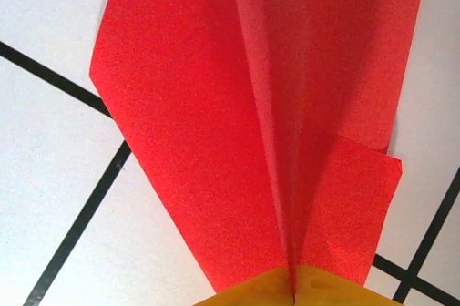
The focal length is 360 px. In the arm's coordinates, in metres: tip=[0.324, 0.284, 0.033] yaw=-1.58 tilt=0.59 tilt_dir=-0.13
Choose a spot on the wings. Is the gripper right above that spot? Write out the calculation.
Wings: at (267, 87)
Spot straight below the gripper: (286, 270)
Error right in the picture: about -0.007 m
Error up in the picture: about 0.058 m
Picture right, in the arm's axes = (cos(yaw), sin(yaw)) = (cos(-1.58), sin(-1.58)) = (-0.009, -1.000)
Picture up, in the arm's axes = (-sin(yaw), cos(yaw)) = (1.000, -0.009)
Move = error right * picture right + error up * picture up = -0.007 * (-0.009, -1.000) + 0.058 * (1.000, -0.009) = (0.058, 0.006) m
Goal = tip + move = (0.324, 0.284) + (0.058, 0.006) = (0.382, 0.290) m
Length of the move = sqrt(0.058^2 + 0.006^2) = 0.058 m
Lined up (within 0.02 m)? 0.058 >= 0.02, so no
